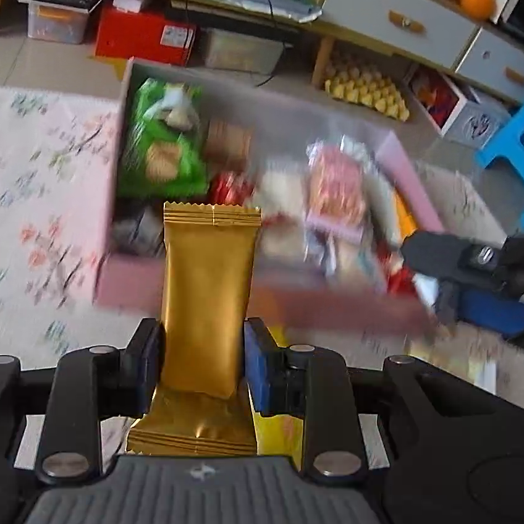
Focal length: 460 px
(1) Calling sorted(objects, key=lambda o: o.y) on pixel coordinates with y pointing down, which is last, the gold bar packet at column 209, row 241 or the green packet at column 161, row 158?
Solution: the gold bar packet
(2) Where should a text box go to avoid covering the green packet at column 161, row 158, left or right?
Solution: right
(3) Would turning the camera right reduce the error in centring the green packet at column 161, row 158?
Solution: no
